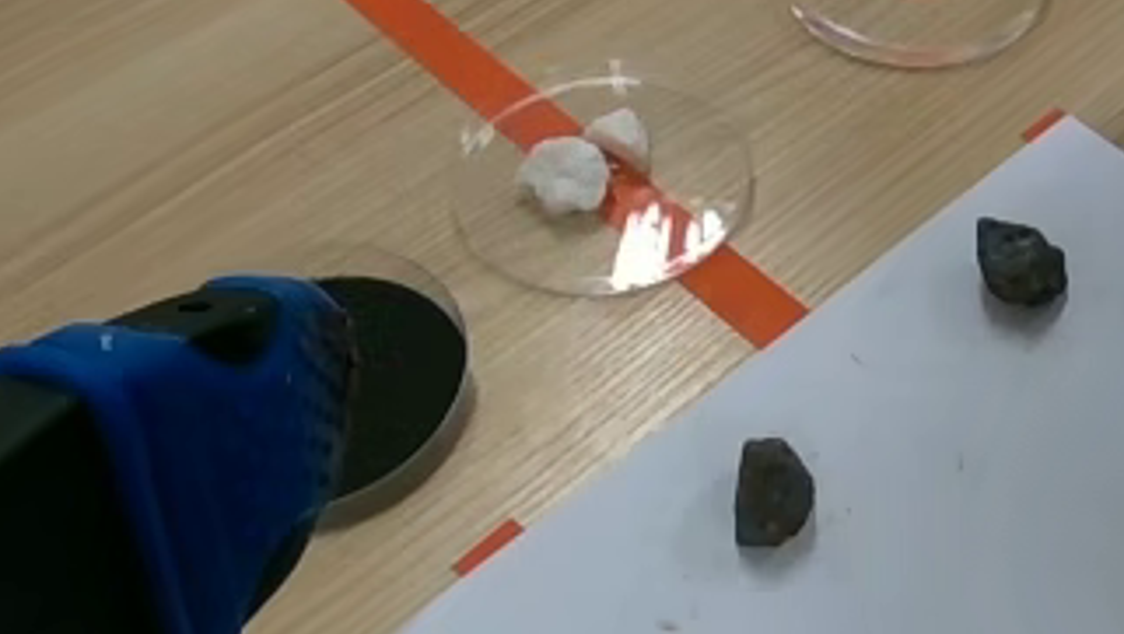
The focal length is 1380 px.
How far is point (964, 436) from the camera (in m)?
0.365
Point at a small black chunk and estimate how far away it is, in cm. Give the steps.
Pixel: (775, 502)
Edges: (775, 439), (775, 544)
Apparent span = 544 - 439 = 105 px
Real span ≈ 2.6 cm
Distance = focal length * real span / apparent span = 1380 * 2.6 / 105 = 34.2 cm
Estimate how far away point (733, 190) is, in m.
0.419
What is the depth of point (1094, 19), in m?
0.466
